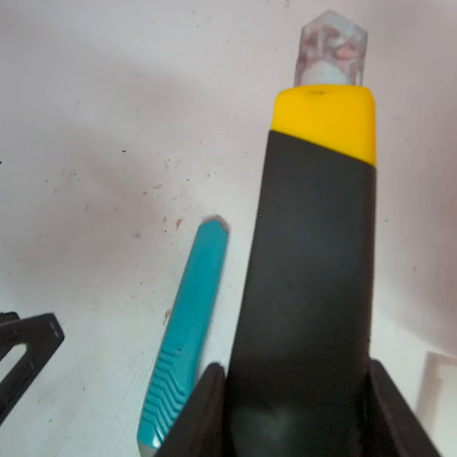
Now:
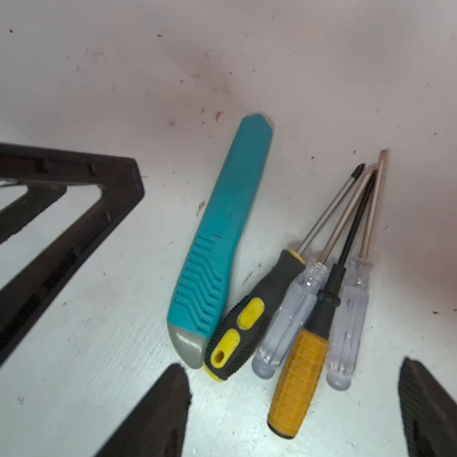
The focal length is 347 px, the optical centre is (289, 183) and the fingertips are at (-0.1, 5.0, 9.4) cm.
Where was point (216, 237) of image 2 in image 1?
[177, 350]
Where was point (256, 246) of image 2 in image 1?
[219, 351]
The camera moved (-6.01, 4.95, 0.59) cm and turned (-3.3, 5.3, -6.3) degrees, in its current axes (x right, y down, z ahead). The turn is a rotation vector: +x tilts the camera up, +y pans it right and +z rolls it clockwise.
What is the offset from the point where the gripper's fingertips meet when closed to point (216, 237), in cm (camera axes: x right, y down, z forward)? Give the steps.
Match in image 1: (177, 350)
Lens distortion: small
Corrected for the turn = (177, 350) rotated by (3.3, -5.3, 6.3) degrees = (127, 317)
Parallax in x = 127 - 216 = -89 px
Pixels from centre = 127 - 289 = -162 px
Depth = (focal length * move right - pixels from centre * move ahead) / parallax = (347 * (-6.01) - (-162) * 0.59) / (-89) = (-2085.47 - (-95.58)) / (-89) = -1989.89 / (-89) = 22.4 cm
Right of the camera ~ -4.7 cm
Down from the camera ~ 3.3 cm
From the fingertips = (right, down, depth) - fingertips = (-4.7, 3.3, 22.4) - (-0.1, 5.0, 9.4) = (-4.6, -1.7, 13.0) cm
Would closing now pinch that exact spot? no
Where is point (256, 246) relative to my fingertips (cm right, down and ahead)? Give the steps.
Match in image 1: (219, 351)
Lens distortion: small
Corrected for the turn = (219, 351) rotated by (3.3, -5.3, 6.3) degrees = (170, 321)
Parallax in x = 170 - 256 = -86 px
Pixels from centre = 170 - 289 = -119 px
Depth = (focal length * move right - pixels from centre * move ahead) / parallax = (347 * (-6.01) - (-119) * 0.59) / (-86) = (-2085.47 - (-70.21)) / (-86) = -2015.26 / (-86) = 23.4 cm
Right of the camera ~ -2.3 cm
Down from the camera ~ 4.0 cm
From the fingertips = (right, down, depth) - fingertips = (-2.3, 4.0, 23.4) - (-0.1, 5.0, 9.4) = (-2.2, -1.0, 14.0) cm
Would closing now pinch that exact spot? no
